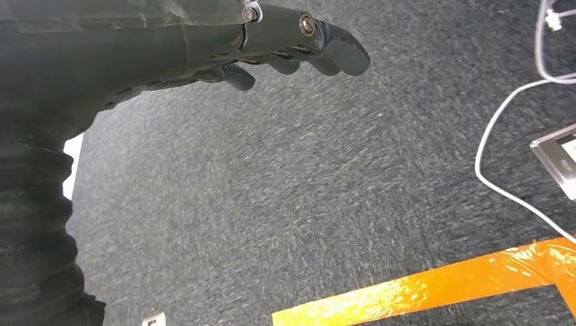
I need to know: is the point at (524, 104) over 20 cm from the camera? Yes or no?
yes

What is the distance between the camera and the point at (465, 205)?
36.5 cm or so.

In terms of distance to the camera, which is greater: the point at (552, 240) or the point at (468, 132)?
The point at (468, 132) lies farther out.

From the camera, how far is the point at (498, 125)?
Roughly 36.4 cm from the viewpoint.

how far is the point at (498, 125) from the point at (524, 104) in real life
3.6 cm

